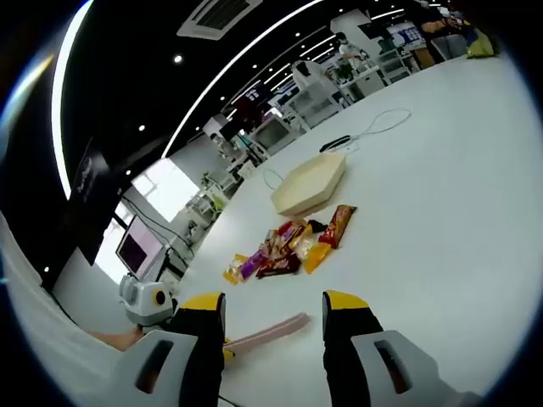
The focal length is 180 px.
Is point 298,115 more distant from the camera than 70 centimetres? yes
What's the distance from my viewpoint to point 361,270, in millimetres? roughly 188 millimetres
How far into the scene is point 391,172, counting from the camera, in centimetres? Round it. roughly 26 centimetres
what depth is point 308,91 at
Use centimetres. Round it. roughly 146 centimetres
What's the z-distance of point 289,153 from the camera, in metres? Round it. roughly 0.88 metres
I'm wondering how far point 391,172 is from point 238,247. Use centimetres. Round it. roughly 41 centimetres
